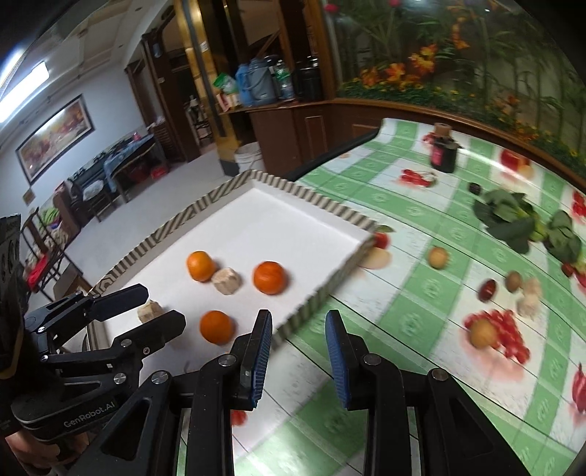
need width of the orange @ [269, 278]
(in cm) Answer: 3.2 cm.
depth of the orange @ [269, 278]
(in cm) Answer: 21.1 cm.
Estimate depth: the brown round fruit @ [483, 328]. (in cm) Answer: 13.7 cm.
